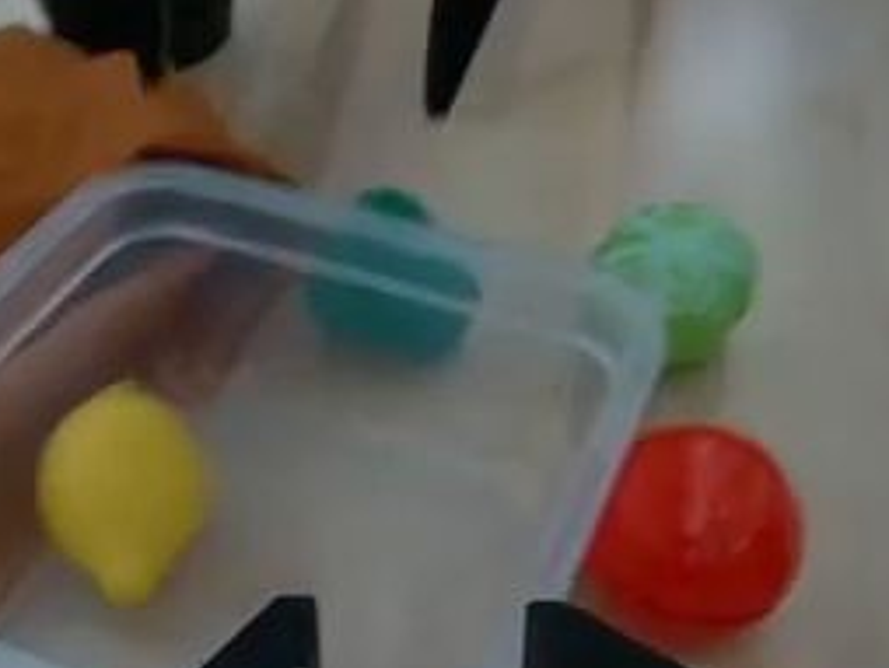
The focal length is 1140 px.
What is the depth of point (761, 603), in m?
0.270
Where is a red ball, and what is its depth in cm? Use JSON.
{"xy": [701, 529], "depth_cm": 26.8}
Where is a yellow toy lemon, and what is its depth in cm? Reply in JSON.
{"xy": [124, 459], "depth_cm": 29.5}
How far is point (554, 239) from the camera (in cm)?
40.7
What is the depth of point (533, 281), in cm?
29.1
